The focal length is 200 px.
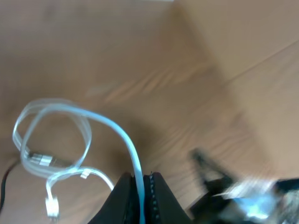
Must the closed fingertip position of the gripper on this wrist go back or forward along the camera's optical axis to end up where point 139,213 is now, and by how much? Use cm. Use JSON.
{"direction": "back", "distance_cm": 1.8}

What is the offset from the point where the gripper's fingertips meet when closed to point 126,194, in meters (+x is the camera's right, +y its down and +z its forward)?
(-0.004, -0.005, -0.024)

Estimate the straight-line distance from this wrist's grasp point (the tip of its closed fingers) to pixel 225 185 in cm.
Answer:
24.9

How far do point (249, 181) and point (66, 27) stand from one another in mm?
682

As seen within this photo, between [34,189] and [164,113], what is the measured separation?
1.128 ft

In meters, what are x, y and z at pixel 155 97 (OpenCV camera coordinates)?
(0.015, -0.040, 0.554)

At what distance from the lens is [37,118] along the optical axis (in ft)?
1.237

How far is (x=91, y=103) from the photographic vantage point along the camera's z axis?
0.448 metres

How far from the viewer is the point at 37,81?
15.81 inches

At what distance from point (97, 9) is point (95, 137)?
367 millimetres

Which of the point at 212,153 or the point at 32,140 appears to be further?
the point at 212,153

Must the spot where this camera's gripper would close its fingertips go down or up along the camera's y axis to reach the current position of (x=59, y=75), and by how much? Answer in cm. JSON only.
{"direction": "up", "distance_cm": 11.5}

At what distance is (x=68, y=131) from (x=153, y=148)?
202 millimetres

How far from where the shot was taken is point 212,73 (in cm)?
74.2

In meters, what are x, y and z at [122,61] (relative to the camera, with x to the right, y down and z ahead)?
(-0.071, -0.136, 0.539)

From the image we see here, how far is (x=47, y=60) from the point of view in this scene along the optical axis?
42.9 cm

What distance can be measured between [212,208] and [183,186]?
0.716 ft

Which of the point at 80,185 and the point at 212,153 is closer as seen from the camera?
the point at 80,185

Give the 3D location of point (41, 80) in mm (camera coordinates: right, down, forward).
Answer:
(-222, -65, 408)

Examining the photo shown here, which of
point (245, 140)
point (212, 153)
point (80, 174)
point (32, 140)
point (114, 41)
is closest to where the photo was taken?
point (32, 140)

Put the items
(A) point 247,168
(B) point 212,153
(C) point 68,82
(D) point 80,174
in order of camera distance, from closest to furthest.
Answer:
(D) point 80,174, (C) point 68,82, (B) point 212,153, (A) point 247,168

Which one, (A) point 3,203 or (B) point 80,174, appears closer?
(A) point 3,203

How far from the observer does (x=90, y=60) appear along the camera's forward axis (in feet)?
1.596

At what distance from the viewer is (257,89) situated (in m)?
0.708

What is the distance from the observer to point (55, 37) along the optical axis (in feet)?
1.503

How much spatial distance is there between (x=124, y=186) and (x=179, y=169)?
0.458 meters

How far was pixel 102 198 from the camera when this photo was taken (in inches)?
15.31
